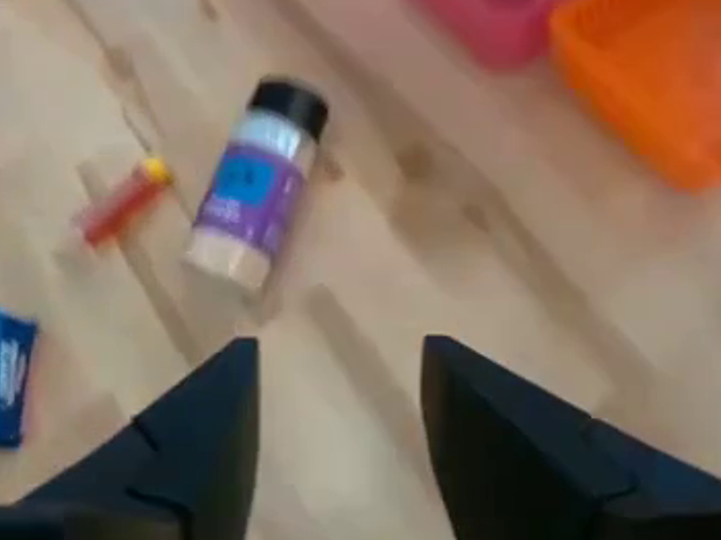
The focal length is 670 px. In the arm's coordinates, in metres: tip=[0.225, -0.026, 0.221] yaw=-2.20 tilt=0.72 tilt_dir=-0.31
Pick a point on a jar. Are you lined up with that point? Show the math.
Jar: pixel (250, 184)
Going straight down, the gripper lands at: (438, 440)
Offset right in the image ~ -0.081 m
Offset up in the image ~ 0.124 m
Image right, in the arm's axes = (cos(yaw), sin(yaw)) = (cos(-2.20), sin(-2.20)) = (-0.589, -0.808)
Image up, in the arm's axes = (-sin(yaw), cos(yaw)) = (0.808, -0.589)
Move = offset right * image right + offset up * image up = -0.081 * (-0.589, -0.808) + 0.124 * (0.808, -0.589) = (0.148, -0.008) m
New position = tip + move = (0.225, -0.026) + (0.148, -0.008) = (0.373, -0.034) m
Distance to move = sqrt(0.148**2 + (-0.008)**2) = 0.148 m
Lined up (within 0.02 m)? 0.148 >= 0.02, so no
